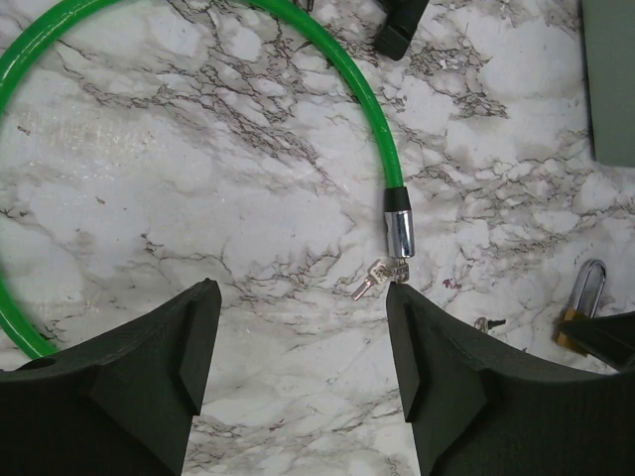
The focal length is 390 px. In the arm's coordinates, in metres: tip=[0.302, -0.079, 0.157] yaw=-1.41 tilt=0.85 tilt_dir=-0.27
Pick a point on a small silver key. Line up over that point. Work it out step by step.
Small silver key: pixel (380, 273)
Where the gripper would land: (225, 247)
Gap right in the image ≈ 0.132 m
Gap up in the image ≈ -0.030 m
Image right, in the arm's axes = (cos(yaw), sin(yaw)) = (cos(-1.41), sin(-1.41)) = (0.160, -0.987)
Image up, in the arm's axes = (-sin(yaw), cos(yaw)) = (0.987, 0.160)
Move = gap right × image right + gap up × image up = 0.132 × (0.160, -0.987) + (-0.030) × (0.987, 0.160) = (-0.008, -0.135) m
Target = tip + move = (0.302, -0.079) + (-0.008, -0.135) = (0.294, -0.214) m
Length of the move = √((-0.008)² + (-0.135)²) = 0.135 m
Lined up to begin with (within 0.02 m)? 0.135 ≥ 0.02, so no
